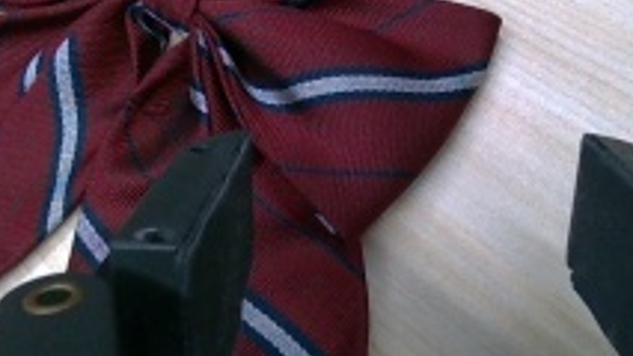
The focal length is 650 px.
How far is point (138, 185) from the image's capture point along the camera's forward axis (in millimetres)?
140

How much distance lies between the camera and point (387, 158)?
0.125 metres

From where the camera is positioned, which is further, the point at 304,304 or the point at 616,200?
the point at 304,304

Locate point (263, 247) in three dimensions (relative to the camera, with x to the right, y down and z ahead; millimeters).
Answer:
(-10, 13, 128)

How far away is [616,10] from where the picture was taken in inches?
5.21

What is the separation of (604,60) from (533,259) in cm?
4.5

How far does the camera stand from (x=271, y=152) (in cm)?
13.0

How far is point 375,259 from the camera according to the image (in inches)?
5.03

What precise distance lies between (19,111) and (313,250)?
7.7 cm

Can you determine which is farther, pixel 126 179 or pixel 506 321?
pixel 126 179

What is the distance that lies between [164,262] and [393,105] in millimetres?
68

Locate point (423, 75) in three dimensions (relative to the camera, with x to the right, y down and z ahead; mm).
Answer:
(21, -20, 127)

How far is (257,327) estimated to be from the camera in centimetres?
12.3

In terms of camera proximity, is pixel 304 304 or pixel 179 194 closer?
pixel 179 194

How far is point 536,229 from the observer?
0.402 ft

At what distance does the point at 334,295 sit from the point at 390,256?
0.044 ft

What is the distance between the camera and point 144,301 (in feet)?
0.229
